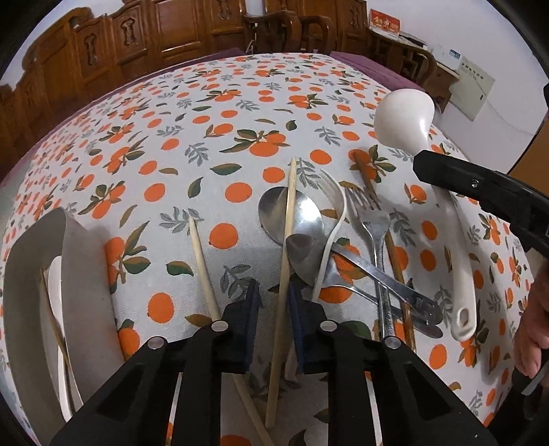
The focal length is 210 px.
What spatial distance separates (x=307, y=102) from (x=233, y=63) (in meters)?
0.26

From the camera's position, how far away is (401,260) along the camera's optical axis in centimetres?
14.3

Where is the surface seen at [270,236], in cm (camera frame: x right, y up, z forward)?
(-0.3, -0.2, 14.6)

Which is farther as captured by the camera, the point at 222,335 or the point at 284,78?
the point at 284,78

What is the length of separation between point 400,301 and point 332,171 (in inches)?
4.91

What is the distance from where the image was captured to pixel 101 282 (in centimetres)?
11.2

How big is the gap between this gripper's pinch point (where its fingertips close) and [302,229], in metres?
0.04

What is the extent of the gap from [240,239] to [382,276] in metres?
0.10

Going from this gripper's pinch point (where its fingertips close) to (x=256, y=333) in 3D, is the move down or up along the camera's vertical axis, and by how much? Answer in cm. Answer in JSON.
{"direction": "down", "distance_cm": 2.6}

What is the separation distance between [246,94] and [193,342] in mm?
307

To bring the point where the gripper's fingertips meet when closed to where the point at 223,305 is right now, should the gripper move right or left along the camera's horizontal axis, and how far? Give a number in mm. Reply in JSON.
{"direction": "left", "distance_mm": 32}

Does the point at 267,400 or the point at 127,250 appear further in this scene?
the point at 127,250

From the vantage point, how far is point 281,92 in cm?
26.3

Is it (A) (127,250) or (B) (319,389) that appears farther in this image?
(A) (127,250)

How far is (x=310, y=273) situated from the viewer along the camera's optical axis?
0.423ft

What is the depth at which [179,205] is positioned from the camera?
159mm

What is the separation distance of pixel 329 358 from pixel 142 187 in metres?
0.20

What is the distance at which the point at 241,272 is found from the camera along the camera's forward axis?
0.443 feet

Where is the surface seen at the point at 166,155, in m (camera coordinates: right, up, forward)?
(-0.112, 0.082, 0.189)

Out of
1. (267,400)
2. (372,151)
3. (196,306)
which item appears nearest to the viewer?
(267,400)

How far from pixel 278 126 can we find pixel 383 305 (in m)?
0.20

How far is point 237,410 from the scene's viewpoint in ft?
0.30

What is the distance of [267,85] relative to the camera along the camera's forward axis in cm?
27.6

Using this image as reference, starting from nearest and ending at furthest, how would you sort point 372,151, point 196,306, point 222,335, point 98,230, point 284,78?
point 222,335 < point 196,306 < point 98,230 < point 372,151 < point 284,78

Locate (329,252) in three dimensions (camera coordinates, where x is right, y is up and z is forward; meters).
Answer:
(0.038, -0.013, 0.141)

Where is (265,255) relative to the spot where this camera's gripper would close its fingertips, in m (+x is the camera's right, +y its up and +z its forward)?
(-0.005, 0.020, 0.011)

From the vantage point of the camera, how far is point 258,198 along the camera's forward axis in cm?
16.4
